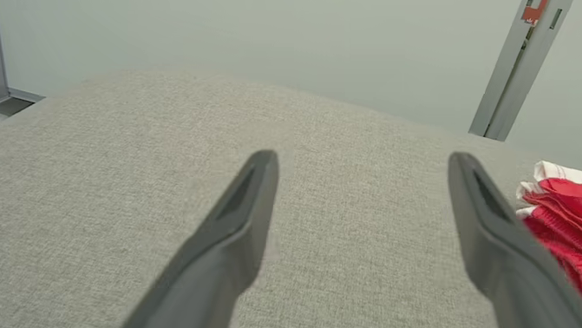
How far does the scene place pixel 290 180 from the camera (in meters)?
0.337

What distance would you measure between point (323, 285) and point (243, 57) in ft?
2.071

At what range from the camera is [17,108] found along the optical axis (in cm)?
98.9

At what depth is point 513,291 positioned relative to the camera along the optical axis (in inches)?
2.67

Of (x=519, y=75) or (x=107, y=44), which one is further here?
(x=107, y=44)

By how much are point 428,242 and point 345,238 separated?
6.1cm

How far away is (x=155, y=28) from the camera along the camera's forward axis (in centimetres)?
82.5

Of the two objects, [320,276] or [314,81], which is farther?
[314,81]

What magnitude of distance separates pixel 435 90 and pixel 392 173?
45.8 cm

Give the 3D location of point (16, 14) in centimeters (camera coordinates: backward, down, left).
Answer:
(-88.0, -29.7, 53.8)

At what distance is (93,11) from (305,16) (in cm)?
41.1

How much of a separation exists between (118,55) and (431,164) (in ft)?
2.333

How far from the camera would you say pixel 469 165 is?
9.5 centimetres

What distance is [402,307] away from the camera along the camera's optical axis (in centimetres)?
25.1

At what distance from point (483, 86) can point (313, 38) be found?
325 millimetres

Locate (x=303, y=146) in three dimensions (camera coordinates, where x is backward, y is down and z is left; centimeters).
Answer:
(-38.3, -1.6, -1.1)

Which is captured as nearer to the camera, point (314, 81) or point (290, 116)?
point (290, 116)

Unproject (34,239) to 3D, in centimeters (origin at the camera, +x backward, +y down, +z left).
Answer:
(-26.7, 4.3, 14.8)

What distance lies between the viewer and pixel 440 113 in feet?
2.551

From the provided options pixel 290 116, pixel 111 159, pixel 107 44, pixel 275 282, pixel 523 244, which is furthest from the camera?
pixel 107 44

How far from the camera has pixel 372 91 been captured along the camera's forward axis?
0.788 meters

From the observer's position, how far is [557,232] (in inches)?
10.81

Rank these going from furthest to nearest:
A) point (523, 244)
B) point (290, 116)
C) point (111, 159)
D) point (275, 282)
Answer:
point (290, 116) > point (111, 159) > point (275, 282) > point (523, 244)
